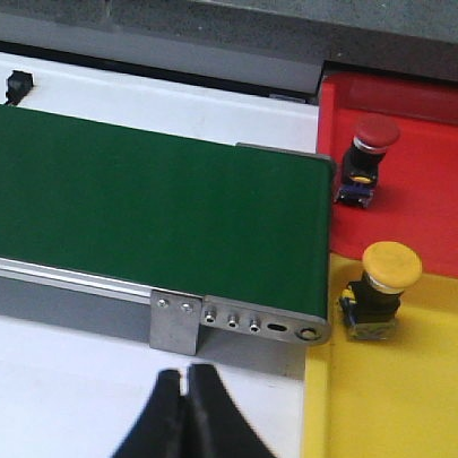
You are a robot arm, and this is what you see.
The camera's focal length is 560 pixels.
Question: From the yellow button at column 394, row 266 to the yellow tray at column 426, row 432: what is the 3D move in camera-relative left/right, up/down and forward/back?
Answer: 2.4 cm to the right; 10.9 cm down; 0.9 cm forward

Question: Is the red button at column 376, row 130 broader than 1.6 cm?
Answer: yes

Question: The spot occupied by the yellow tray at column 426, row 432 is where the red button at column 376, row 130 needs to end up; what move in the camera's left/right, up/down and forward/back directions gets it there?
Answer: 0.6 cm to the right; 21.6 cm down; 7.9 cm back

